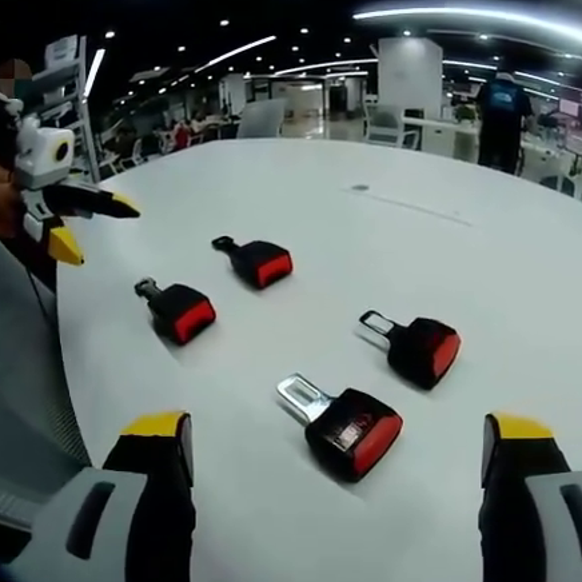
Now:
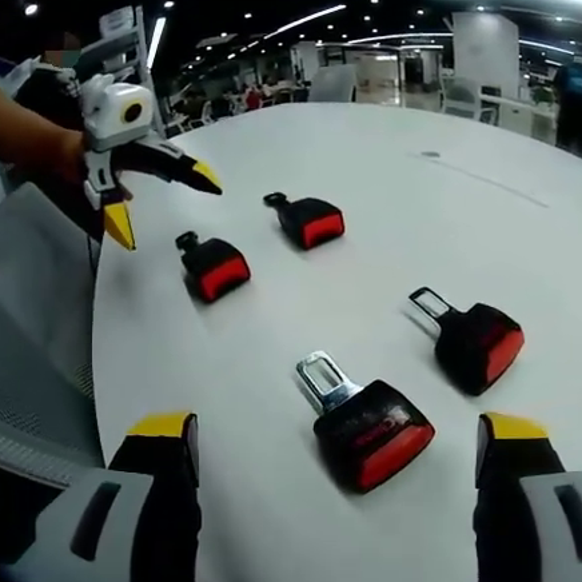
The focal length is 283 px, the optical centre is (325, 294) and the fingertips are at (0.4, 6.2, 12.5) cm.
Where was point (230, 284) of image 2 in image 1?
[199, 327]
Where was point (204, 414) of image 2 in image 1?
[198, 421]
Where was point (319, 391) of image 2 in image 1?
[300, 406]
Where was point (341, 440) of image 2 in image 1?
[329, 439]
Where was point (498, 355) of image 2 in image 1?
[441, 356]
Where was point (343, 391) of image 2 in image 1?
[321, 402]
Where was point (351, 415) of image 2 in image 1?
[334, 419]
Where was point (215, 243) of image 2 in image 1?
[179, 289]
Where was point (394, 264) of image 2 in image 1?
[340, 293]
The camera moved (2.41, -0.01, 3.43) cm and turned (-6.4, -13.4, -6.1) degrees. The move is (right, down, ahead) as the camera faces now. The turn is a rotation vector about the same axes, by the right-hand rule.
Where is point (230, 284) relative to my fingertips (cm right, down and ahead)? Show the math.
Same point in image 1: (199, 327)
Lens distortion: too large to triangulate
Depth ≈ 24.5 cm
Right of the camera ≈ -8.6 cm
Down from the camera ≈ -0.9 cm
Offset = (right, down, depth) - fingertips = (-8.6, -0.9, 24.5) - (0.4, 6.2, 12.5) = (-9.0, -7.1, 12.0) cm
Between the fingers? no
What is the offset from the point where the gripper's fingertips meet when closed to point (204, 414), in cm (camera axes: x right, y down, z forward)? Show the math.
Same point in image 1: (198, 421)
Lens distortion: too large to triangulate
Depth ≈ 16.4 cm
Right of the camera ≈ -8.1 cm
Down from the camera ≈ 8.0 cm
Offset = (right, down, depth) - fingertips = (-8.1, 8.0, 16.4) - (0.4, 6.2, 12.5) = (-8.5, 1.8, 3.9) cm
Between the fingers? no
